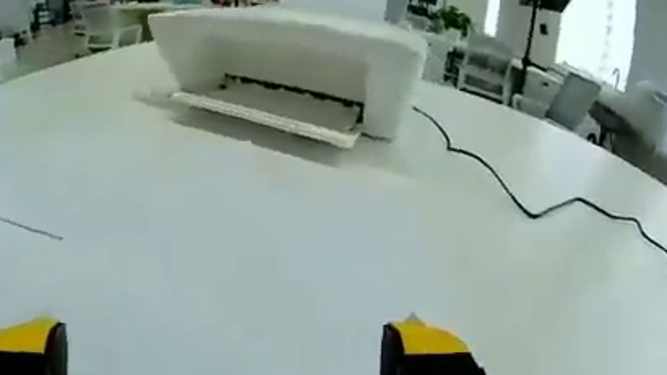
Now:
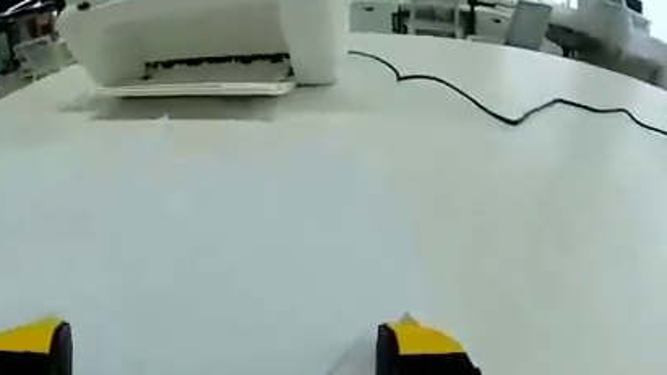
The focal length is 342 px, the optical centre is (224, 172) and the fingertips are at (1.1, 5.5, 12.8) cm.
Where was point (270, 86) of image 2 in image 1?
[339, 136]
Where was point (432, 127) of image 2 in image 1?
[467, 208]
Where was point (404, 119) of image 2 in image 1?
[446, 192]
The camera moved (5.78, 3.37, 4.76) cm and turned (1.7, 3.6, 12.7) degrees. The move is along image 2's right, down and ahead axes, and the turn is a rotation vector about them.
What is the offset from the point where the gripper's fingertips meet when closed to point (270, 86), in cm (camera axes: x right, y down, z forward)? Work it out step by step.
In image 1: (339, 136)
Lens distortion: too large to triangulate
Estimated depth: about 34.5 cm
Right of the camera: about 4.8 cm
Down from the camera: about -8.9 cm
From the fingertips = (right, down, depth) - fingertips = (4.8, -8.9, 34.5) - (1.1, 5.5, 12.8) = (3.7, -14.4, 21.7) cm
Is that point where the fingertips would close? no
